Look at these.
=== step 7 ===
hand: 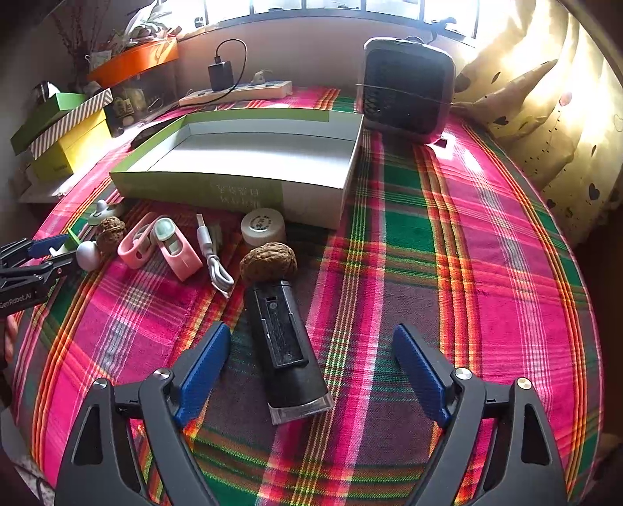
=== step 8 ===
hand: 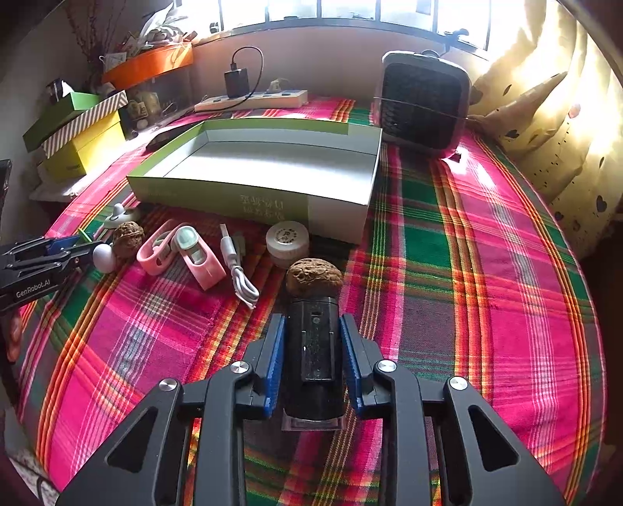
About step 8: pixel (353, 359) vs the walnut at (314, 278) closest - Pixel (353, 359)
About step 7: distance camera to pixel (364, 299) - 5.2 inches
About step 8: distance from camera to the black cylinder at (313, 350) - 3.9 inches
